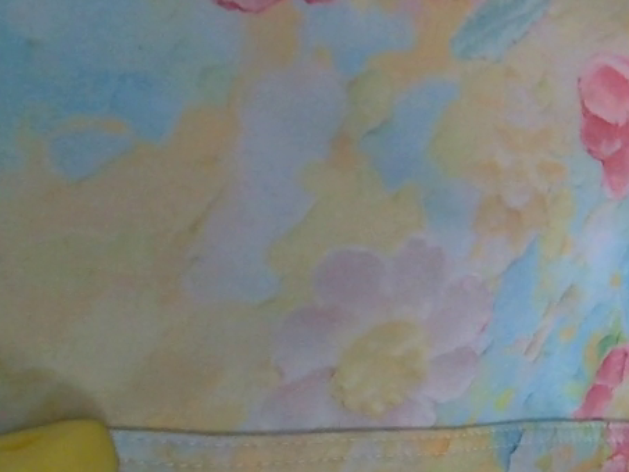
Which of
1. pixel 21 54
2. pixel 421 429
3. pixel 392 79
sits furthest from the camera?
pixel 421 429

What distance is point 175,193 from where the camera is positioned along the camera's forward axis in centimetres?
8.9

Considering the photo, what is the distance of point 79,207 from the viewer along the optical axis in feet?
0.277

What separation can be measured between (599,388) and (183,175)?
0.134 meters

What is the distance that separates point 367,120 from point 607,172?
0.073 m

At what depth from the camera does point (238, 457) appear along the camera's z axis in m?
0.103

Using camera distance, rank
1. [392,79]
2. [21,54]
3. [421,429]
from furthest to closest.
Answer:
[421,429] > [392,79] > [21,54]

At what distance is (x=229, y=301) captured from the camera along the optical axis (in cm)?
9.5

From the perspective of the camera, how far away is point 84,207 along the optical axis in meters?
0.085

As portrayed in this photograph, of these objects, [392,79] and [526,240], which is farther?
[526,240]

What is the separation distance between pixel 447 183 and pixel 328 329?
0.124 feet

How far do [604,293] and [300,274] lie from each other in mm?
92

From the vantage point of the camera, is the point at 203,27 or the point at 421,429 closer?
the point at 203,27

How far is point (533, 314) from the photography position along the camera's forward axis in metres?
0.129

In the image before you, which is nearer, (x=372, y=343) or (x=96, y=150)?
(x=96, y=150)

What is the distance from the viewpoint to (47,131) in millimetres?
81

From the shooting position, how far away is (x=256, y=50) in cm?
9.1

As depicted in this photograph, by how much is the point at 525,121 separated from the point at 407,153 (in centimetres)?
3.2

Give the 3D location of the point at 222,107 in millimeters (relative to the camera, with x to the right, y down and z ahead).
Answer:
(-15, -21, 90)

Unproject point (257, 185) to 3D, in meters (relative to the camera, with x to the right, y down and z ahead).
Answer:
(-0.009, -0.009, 0.094)

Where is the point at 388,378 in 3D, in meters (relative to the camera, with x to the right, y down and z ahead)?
(0.015, 0.030, 0.112)

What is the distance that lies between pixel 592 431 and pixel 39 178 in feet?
0.519

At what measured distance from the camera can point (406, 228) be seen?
0.350ft
